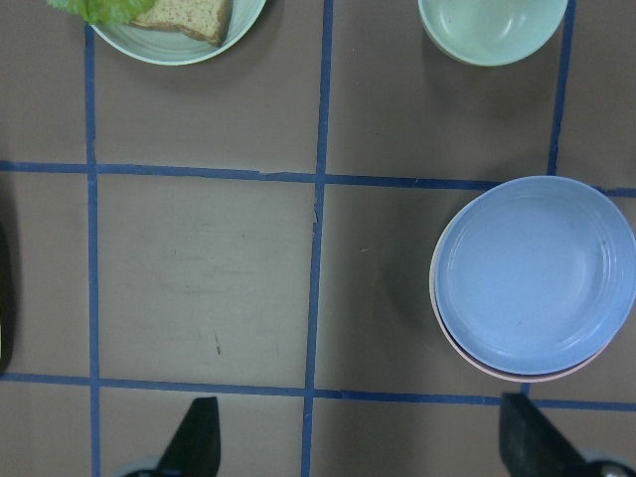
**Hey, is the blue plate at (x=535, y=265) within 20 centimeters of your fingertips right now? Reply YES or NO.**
NO

